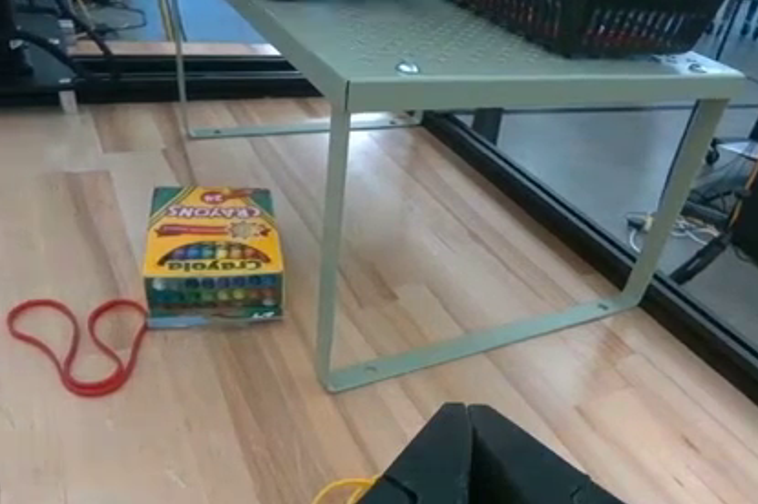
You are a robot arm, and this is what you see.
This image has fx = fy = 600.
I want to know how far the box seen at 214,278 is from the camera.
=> Estimated at 31.6 cm.
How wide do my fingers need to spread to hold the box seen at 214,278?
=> Probably around 7.2 cm.
